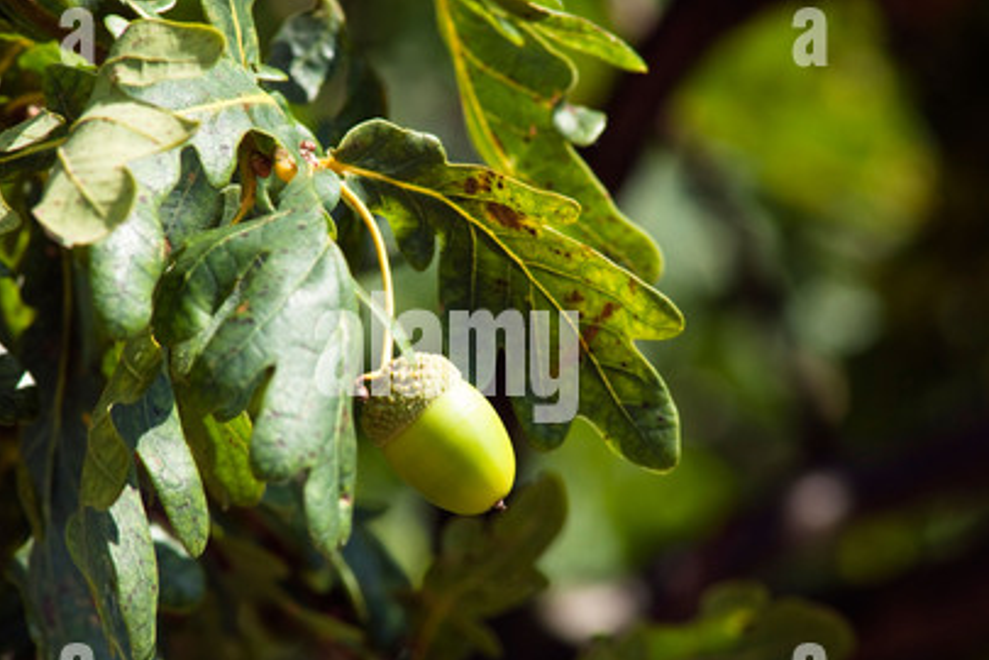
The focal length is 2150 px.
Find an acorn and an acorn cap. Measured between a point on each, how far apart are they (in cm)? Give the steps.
Acorn: at (440, 433), depth ≈ 32.4 cm
Acorn cap: at (406, 392), depth ≈ 32.4 cm
Difference across the image ≈ 0.8 cm
Depth difference = 32.4 - 32.4 = 0.0 cm
Total distance = √(difference across the image² + depth difference²) = √(0.8² + 0.0²) = 0.8 cm
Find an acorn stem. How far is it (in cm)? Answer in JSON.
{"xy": [384, 272], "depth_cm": 32.2}
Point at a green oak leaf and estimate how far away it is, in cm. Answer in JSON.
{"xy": [272, 348], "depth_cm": 29.3}
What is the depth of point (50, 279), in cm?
36.8
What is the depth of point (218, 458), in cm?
32.7
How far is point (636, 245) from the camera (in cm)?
37.0
